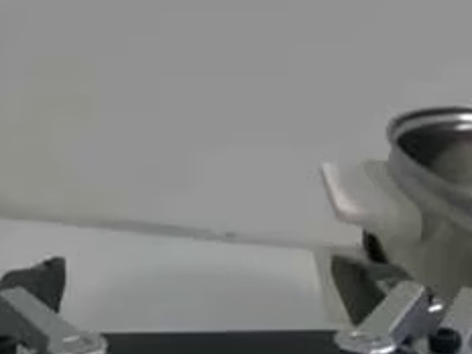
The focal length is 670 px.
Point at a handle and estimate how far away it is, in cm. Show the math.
Location: (371, 202)
Opposite edges: (332, 205), (409, 201)
Span in the image = sqrt((409 - 332)^2 + (205 - 201)^2) = 77 px
Actual span: about 4.3 cm
Distance = focal length * actual span / span in the image = 670 * 4.3 / 77 = 37.4 cm
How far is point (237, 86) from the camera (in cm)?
72.7
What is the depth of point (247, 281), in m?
0.671
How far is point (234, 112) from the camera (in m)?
0.735
